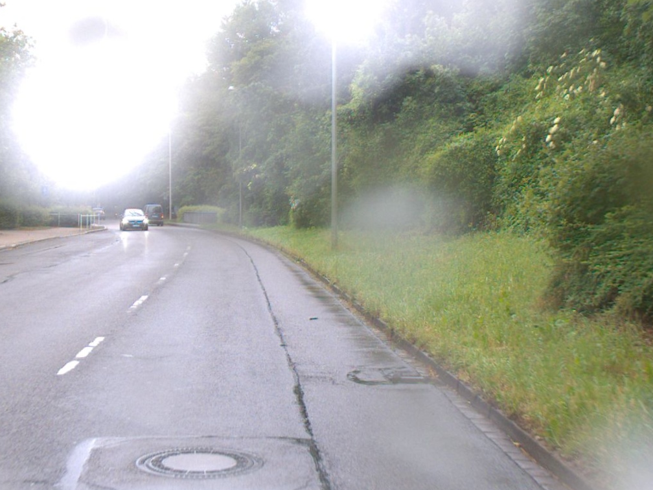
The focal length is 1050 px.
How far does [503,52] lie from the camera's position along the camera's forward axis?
1646 inches

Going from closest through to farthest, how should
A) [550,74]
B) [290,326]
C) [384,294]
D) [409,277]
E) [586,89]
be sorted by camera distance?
[290,326], [384,294], [409,277], [586,89], [550,74]

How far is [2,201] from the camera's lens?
6589cm

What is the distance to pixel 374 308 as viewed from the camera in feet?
49.5

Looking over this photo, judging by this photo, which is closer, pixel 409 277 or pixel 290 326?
pixel 290 326

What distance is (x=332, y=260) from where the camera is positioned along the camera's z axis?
25.4m

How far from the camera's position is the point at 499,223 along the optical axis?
27.6 meters

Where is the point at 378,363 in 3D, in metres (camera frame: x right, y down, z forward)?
(0.52, 1.14, 10.69)

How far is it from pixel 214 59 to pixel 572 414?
6489 cm

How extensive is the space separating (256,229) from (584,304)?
46.5m

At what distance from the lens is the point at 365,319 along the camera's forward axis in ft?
49.5

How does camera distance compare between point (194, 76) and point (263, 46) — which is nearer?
point (263, 46)

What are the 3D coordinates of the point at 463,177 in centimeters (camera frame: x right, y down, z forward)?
(373, -177, 2880)

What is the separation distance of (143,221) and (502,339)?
6453cm

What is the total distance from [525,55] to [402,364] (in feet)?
102

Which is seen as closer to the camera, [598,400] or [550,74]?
[598,400]

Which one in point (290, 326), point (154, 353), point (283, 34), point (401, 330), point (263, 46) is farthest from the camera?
point (283, 34)

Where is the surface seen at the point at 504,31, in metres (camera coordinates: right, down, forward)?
(6.86, -7.83, 40.37)

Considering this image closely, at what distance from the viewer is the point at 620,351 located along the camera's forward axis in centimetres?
852

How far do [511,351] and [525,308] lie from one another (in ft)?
9.06

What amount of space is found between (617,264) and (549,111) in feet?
58.1

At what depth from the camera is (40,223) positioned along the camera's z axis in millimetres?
70789

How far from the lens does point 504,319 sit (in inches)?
423
